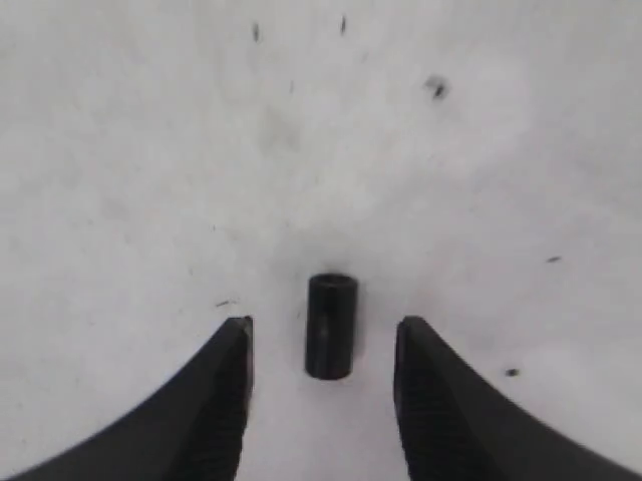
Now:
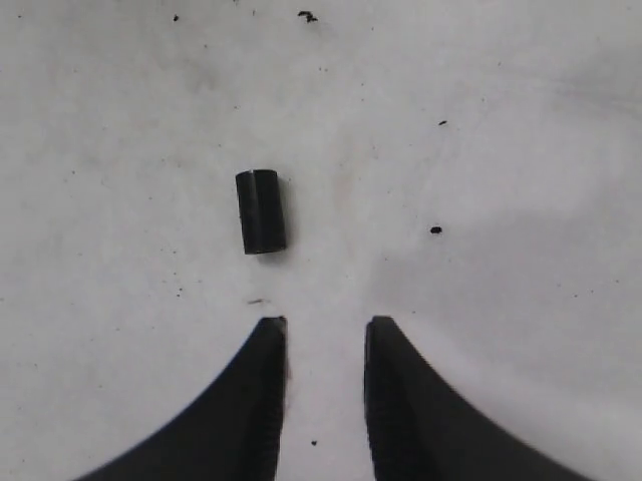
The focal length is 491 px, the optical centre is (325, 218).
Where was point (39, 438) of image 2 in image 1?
out of view
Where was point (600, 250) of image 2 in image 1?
[611, 420]
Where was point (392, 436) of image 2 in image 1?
on the gripper
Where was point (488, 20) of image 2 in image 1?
[562, 190]
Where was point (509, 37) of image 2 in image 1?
[577, 211]
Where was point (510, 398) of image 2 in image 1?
out of view
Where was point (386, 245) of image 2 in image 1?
hidden
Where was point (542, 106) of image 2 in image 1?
[592, 283]
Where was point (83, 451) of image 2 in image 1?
out of view
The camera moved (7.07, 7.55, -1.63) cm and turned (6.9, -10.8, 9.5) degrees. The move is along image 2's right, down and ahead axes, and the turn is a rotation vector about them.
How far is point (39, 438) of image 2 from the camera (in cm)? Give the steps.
Same point in image 1: out of view, so can't triangulate
Depth ≈ 22.7 cm
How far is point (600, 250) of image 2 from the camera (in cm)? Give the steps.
Same point in image 1: (611, 420)
Lens distortion: small
With the camera's turn undone = (611, 420) rotated by (-6.9, 10.8, -9.5) degrees = (819, 461)
Shift in x = 819 - 600 = 219 px
Pixels from centre = 819 - 325 = 494 px
Depth = (focal length · move right - pixels from centre · move ahead) / shift = (491 · 7.07 - 494 · (-1.63)) / 219 = (3471.37 - (-805.22)) / 219 = 4276.59 / 219 = 19.5 cm
